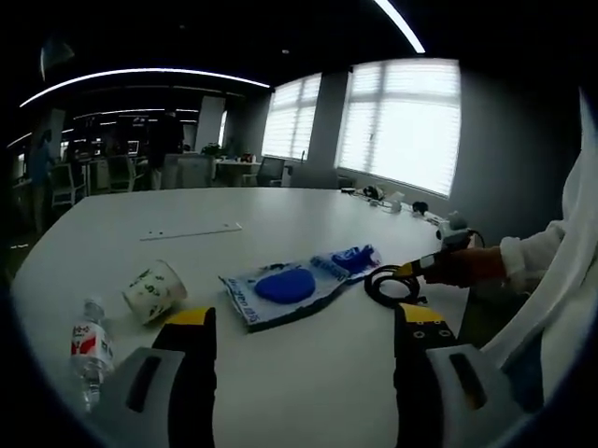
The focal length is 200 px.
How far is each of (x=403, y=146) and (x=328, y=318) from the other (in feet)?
8.06

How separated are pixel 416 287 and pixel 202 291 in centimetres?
40.4

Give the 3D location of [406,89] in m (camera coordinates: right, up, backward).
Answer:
(1.325, 1.728, -1.878)

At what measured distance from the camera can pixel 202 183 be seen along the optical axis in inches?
58.74

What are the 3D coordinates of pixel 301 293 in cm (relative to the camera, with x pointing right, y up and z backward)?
(-0.6, -11.4, -29.8)

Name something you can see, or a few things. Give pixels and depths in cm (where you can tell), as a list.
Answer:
- paper cup [153, 290]: 18.1 cm
- white bench [281, 219]: 67.6 cm
- plastic bag [294, 286]: 31.5 cm
- small water bottle [91, 349]

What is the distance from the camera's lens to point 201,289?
0.906ft

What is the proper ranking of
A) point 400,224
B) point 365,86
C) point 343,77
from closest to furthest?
point 400,224 < point 365,86 < point 343,77

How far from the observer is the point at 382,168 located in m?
2.39

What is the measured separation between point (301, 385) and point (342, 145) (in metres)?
3.05

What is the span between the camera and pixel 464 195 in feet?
5.18

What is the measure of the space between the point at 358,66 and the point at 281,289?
11.173 ft

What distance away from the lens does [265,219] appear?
648 millimetres

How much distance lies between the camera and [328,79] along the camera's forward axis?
9.076 ft

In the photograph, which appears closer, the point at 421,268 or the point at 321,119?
the point at 421,268

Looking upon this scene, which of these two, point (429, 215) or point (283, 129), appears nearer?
point (429, 215)

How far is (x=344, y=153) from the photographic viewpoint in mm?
2828

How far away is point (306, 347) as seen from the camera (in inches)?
8.43
